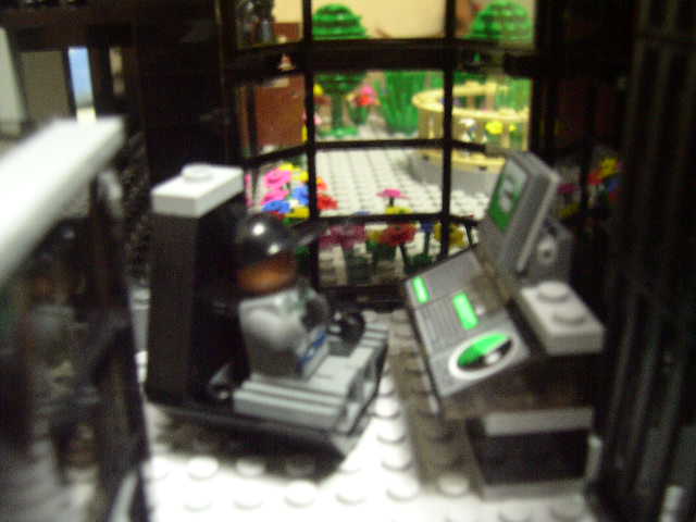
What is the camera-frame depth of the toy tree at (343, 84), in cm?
36.3
